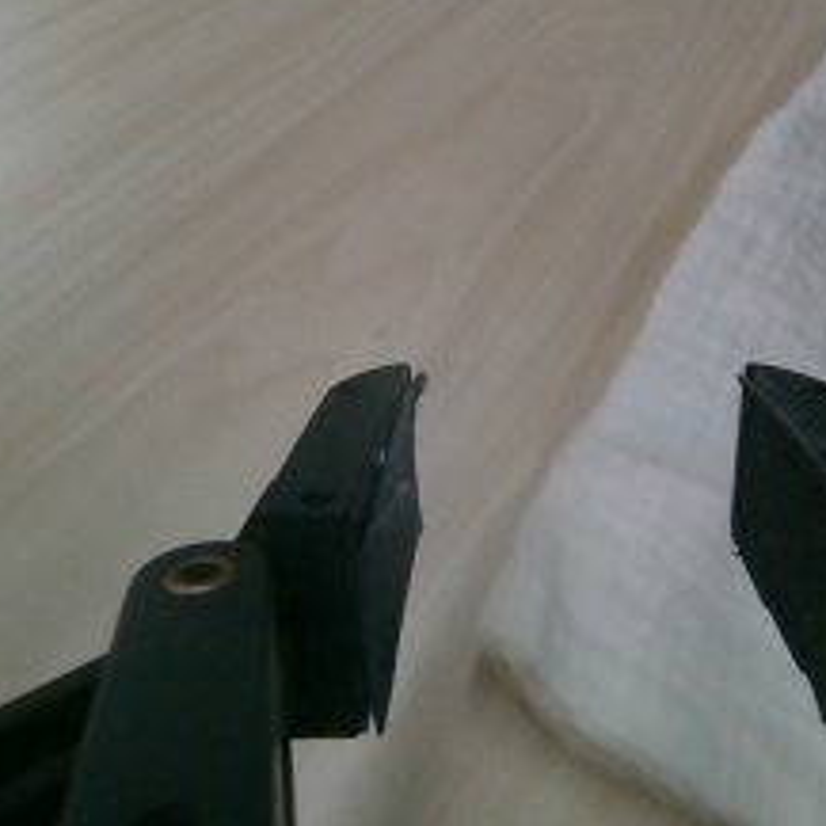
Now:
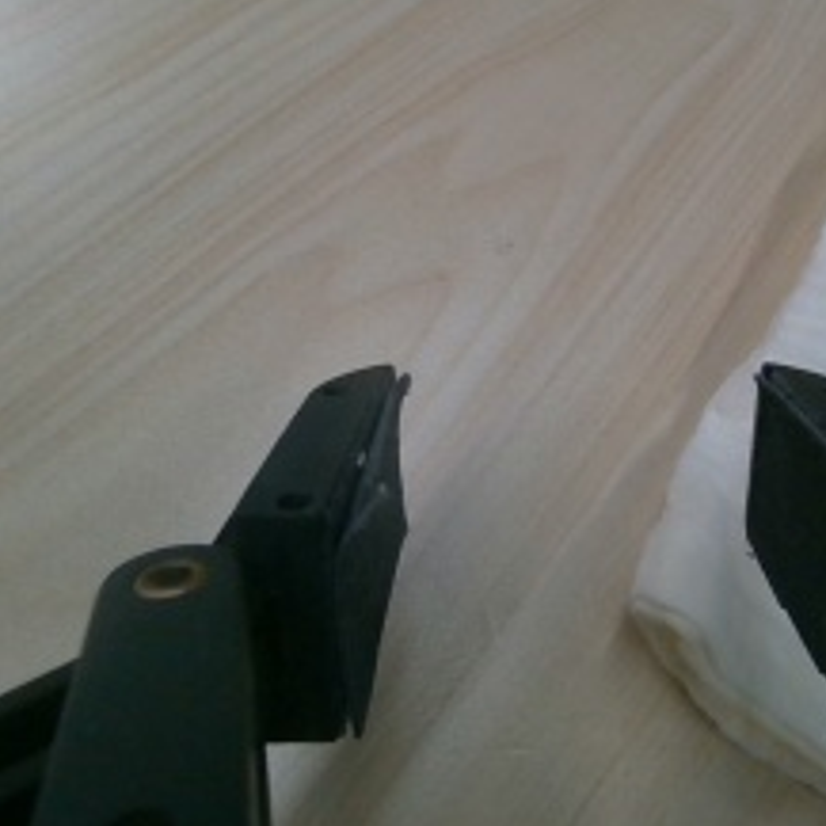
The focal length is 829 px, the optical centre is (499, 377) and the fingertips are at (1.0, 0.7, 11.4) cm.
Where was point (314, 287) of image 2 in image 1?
[213, 376]
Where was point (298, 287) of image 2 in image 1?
[200, 377]
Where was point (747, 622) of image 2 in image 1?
[579, 646]
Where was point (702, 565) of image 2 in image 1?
[533, 604]
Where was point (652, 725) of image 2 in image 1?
[503, 739]
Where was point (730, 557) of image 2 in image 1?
[557, 595]
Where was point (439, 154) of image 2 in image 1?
[323, 252]
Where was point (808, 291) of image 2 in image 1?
[637, 356]
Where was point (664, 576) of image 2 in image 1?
[502, 614]
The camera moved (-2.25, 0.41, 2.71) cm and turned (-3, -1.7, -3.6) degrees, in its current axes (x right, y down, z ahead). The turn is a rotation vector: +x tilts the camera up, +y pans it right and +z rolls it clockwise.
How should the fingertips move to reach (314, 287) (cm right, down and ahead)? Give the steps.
Match in image 1: (213, 376)
Lens distortion: small
Corrected for the turn = (213, 376) rotated by (3, 1.7, 3.6) degrees = (242, 316)
Disparity in x = 242 - 314 = -72 px
Pixels from centre = 242 - 499 = -257 px
Depth = (focal length * move right - pixels from centre * move ahead) / disparity = (829 * (-2.25) - (-257) * 2.71) / (-72) = (-1865.25 - (-696.47)) / (-72) = -1168.78 / (-72) = 16.2 cm
Right of the camera = (x - centre x) * depth / focal length = (314 - 499) * 16.2 / 829 = -3.6 cm
Down from the camera = (y - centre y) * depth / focal length = (287 - 377) * 16.2 / 829 = -1.8 cm
From the fingertips = (right, down, depth) - fingertips = (-3.6, -1.8, 16.2) - (1.0, 0.7, 11.4) = (-4.6, -2.5, 4.8) cm
Is that point where the fingertips would close? no
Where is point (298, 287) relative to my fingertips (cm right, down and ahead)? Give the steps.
Match in image 1: (200, 377)
Lens distortion: small
Corrected for the turn = (200, 377) rotated by (3, 1.7, 3.6) degrees = (229, 316)
Disparity in x = 229 - 298 = -69 px
Pixels from centre = 229 - 499 = -270 px
Depth = (focal length * move right - pixels from centre * move ahead) / disparity = (829 * (-2.25) - (-270) * 2.71) / (-69) = (-1865.25 - (-731.7)) / (-69) = -1133.55 / (-69) = 16.4 cm
Right of the camera = (x - centre x) * depth / focal length = (298 - 499) * 16.4 / 829 = -4.0 cm
Down from the camera = (y - centre y) * depth / focal length = (287 - 377) * 16.4 / 829 = -1.8 cm
From the fingertips = (right, down, depth) - fingertips = (-4.0, -1.8, 16.4) - (1.0, 0.7, 11.4) = (-5.0, -2.5, 5.0) cm
Is that point where the fingertips would close? no
